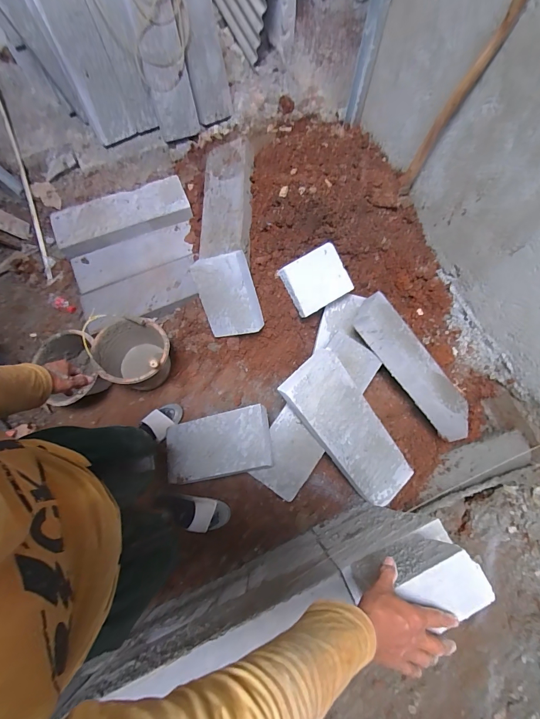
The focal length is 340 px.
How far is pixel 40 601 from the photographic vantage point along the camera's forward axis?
0.24 meters

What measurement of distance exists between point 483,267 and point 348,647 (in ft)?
4.26

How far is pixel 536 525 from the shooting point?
47.20 inches

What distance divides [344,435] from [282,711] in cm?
83.2

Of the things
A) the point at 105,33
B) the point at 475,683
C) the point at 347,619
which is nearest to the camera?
the point at 347,619

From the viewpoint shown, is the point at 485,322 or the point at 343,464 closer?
the point at 343,464

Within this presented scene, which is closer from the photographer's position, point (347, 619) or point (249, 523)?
point (347, 619)

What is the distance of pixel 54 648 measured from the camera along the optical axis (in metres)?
0.24

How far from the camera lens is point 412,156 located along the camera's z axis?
1.37 meters

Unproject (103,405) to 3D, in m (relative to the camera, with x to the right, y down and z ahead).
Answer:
(-0.661, 0.183, 1.350)

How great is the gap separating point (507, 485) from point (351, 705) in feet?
2.92

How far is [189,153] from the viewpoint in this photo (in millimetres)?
1810

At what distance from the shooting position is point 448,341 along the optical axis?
1.39 m

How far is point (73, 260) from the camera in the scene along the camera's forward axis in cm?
150.8

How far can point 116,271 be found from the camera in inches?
59.44

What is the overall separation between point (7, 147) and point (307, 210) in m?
1.70

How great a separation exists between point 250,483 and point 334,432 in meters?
0.40

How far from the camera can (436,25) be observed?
3.483 feet

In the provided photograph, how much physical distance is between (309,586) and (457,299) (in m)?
1.23

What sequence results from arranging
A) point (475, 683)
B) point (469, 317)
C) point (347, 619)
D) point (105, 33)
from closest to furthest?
1. point (347, 619)
2. point (475, 683)
3. point (469, 317)
4. point (105, 33)

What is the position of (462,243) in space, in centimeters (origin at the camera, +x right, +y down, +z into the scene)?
(72.6, -43.7, 128.1)

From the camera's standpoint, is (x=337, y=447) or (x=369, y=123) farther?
(x=369, y=123)

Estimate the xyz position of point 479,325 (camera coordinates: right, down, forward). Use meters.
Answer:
(0.832, -0.134, 1.352)
